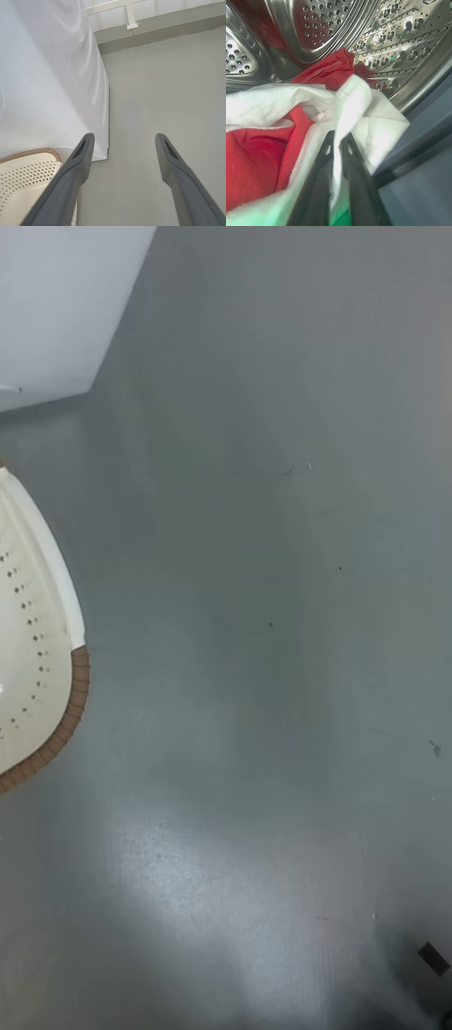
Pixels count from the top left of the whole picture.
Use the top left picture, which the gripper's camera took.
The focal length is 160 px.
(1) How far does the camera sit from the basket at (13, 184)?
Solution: It's 48.0cm away.
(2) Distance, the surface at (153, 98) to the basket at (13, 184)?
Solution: My estimate is 59.3cm.
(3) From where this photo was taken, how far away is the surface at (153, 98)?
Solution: About 65.3cm from the camera.
